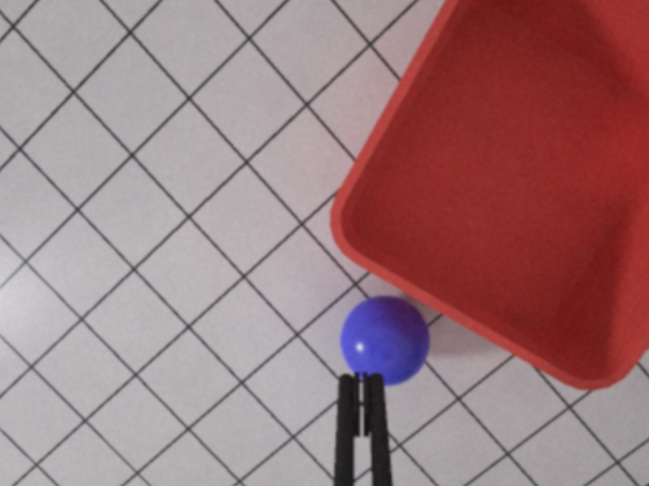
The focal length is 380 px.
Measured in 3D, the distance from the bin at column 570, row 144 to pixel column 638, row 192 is 1.6in.
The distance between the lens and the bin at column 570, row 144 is 6.9in.
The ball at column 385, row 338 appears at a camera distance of 6.2in.
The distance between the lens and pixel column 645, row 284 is 5.4in.
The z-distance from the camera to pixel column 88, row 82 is 8.4in.
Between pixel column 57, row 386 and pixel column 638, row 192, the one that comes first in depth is pixel column 638, row 192.
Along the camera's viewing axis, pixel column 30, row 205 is 8.8in out.
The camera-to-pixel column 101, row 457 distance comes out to 9.1in.
